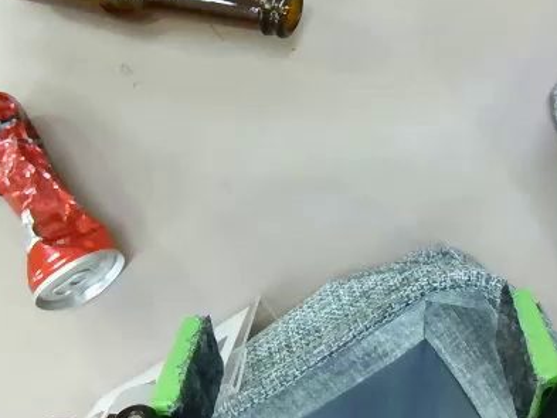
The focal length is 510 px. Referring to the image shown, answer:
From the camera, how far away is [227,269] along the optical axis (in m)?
0.256

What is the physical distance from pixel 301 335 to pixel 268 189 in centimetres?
9.0

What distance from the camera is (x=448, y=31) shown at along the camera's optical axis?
9.12 inches

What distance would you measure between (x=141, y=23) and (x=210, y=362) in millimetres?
212

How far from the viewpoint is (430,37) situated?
0.767ft

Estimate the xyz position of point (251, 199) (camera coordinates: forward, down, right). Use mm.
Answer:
(253, -5, -13)

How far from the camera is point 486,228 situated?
0.225m

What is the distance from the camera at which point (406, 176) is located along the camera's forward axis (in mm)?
236

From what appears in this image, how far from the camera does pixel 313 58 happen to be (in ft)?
0.813

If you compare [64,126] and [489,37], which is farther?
[64,126]

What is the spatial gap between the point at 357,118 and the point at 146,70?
0.391ft

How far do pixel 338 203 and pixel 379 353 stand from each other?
73 mm

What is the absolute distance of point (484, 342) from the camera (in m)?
0.211

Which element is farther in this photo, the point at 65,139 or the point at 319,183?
the point at 65,139

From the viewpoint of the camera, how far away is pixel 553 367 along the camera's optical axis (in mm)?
95

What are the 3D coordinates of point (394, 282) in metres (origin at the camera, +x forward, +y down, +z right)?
(0.175, 0.026, 0.040)

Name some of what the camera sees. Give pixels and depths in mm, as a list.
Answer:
- crushed red can (33, 206): 240 mm
